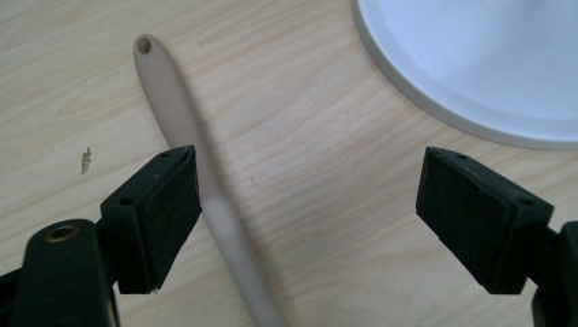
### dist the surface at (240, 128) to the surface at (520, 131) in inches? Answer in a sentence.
The 3D distance between the surface at (240, 128) and the surface at (520, 131) comes to 5.9 inches.

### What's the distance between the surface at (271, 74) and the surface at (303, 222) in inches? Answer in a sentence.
The 3D distance between the surface at (271, 74) and the surface at (303, 222) comes to 3.6 inches.

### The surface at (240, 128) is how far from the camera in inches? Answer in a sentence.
In this image, the depth of the surface at (240, 128) is roughly 6.9 inches.

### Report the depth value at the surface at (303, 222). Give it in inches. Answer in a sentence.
The camera's distance to the surface at (303, 222) comes out to 6.3 inches.

